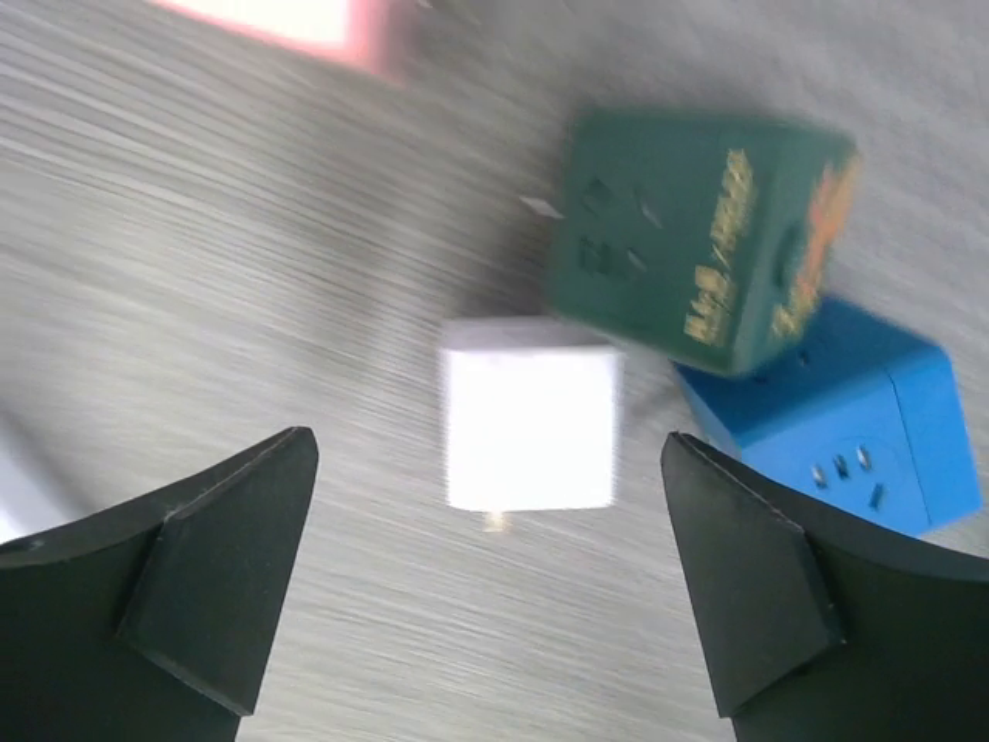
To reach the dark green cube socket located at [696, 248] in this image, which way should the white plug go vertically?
Up.
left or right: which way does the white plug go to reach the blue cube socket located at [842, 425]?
Right.
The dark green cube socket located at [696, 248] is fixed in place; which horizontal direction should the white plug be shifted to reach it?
Right.
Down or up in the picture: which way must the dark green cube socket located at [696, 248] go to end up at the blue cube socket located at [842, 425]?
Down.
